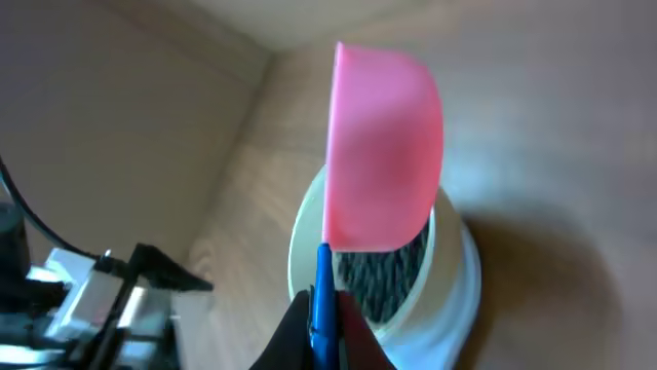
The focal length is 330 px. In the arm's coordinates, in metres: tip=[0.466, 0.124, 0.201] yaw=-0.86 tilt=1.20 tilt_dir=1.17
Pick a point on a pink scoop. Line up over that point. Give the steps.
Pink scoop: pixel (384, 152)
Spot straight below the gripper: (573, 355)
Offset right in the picture ≈ 0.027 m (measured in the arm's xy plane; from this camera angle, the point appears left of the landing spot)
Offset up in the picture ≈ 0.039 m
Picture right, in the arm's axes = (cos(yaw), sin(yaw)) = (cos(-0.86), sin(-0.86)) = (0.652, -0.758)
Picture up, in the arm's axes = (-sin(yaw), cos(yaw)) = (0.758, 0.652)
Move = offset right × picture right + offset up × picture up = 0.027 × (0.652, -0.758) + 0.039 × (0.758, 0.652) = (0.047, 0.005) m
Goal = tip + move = (0.466, 0.124) + (0.047, 0.005) = (0.513, 0.129) m
Length of the move = √(0.047² + 0.005²) = 0.047 m
Lined up to begin with (within 0.02 m)? 0.047 ≥ 0.02, so no
